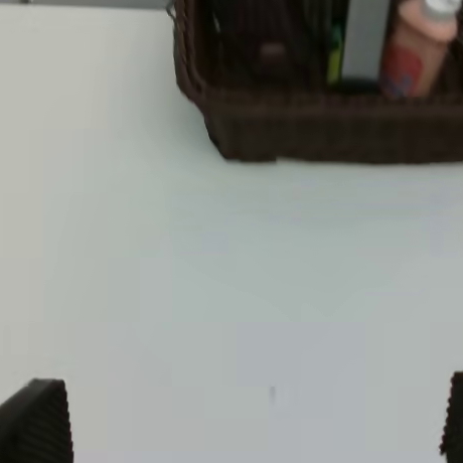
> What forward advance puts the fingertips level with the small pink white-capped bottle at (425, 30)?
0.381 m.
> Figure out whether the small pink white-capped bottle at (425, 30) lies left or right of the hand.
Right.
